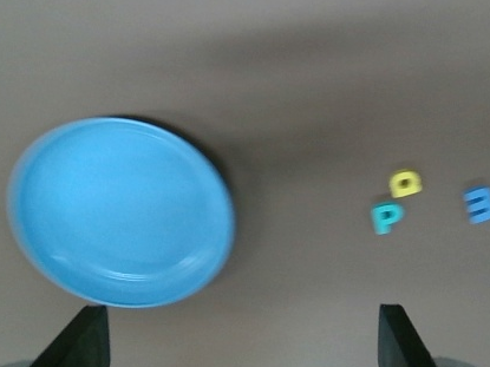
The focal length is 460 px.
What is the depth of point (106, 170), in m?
0.417
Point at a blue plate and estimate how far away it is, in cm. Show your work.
Pixel: (122, 210)
Endpoints: (8, 212), (233, 212)
Apparent size = 233 - 8 = 225 px
Physical size ≈ 20.2 cm
Depth = focal length · physical size / apparent size = 460 · 20.2 / 225 = 41.3 cm
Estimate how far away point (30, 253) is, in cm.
42.2
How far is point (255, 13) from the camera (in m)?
0.374
